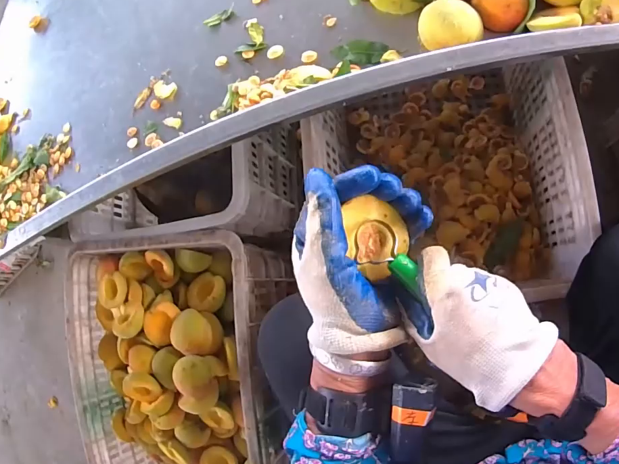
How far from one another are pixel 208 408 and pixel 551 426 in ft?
1.536

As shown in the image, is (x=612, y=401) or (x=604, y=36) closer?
(x=612, y=401)

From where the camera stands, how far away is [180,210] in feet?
2.628

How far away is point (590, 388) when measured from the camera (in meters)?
0.204

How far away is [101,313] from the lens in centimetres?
63.8

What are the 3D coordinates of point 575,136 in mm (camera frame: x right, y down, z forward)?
(334, -129, 446)

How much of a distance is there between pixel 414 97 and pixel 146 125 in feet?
1.725

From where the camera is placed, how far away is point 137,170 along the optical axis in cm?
40.5

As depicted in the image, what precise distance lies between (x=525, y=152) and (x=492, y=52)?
392 mm

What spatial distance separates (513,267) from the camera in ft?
2.016

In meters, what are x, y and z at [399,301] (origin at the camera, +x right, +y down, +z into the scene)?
(0.065, 0.050, 0.292)

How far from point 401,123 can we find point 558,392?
0.640m

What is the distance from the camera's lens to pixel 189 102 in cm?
44.7

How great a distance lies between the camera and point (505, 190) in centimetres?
63.4

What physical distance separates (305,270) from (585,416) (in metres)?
0.211

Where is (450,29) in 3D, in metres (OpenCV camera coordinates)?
(0.120, -0.190, 0.337)

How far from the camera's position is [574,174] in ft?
1.496

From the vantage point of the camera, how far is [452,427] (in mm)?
362

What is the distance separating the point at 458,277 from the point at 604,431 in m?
0.147
